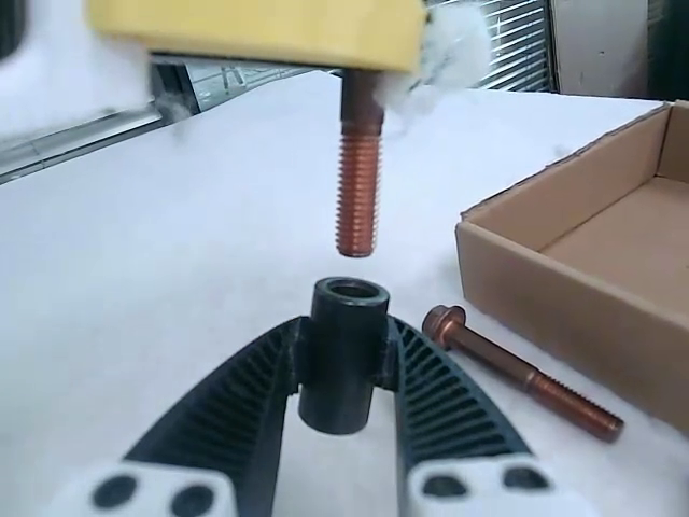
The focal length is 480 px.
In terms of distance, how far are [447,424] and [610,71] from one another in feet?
4.62

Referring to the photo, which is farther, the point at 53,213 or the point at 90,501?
the point at 53,213

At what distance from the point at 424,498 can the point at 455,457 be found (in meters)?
0.01

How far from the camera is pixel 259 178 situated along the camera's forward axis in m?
0.37

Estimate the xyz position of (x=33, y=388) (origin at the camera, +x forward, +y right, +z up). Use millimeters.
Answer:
(210, -138, -56)

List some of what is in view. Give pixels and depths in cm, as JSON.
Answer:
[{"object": "loose bolt", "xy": [517, 372], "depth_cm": 16.6}, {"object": "sleeve", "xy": [342, 367], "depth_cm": 11.7}]

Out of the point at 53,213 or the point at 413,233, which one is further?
the point at 53,213

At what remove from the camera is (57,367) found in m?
0.22

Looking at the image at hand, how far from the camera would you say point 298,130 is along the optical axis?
0.46 m

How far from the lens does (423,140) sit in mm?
390

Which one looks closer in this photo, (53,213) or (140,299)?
(140,299)

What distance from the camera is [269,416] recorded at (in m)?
0.10

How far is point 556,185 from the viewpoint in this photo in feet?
0.77

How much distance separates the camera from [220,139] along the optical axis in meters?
0.47

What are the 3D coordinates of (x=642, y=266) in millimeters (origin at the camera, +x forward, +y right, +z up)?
(219, 129, -3)

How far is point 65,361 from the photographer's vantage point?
22.2cm

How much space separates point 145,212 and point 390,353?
287 mm

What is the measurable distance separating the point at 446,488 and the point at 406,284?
0.520ft
